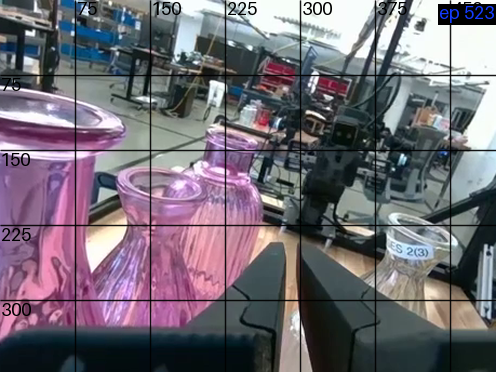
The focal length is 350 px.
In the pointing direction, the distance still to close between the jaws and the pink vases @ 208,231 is 7.6 centimeters.
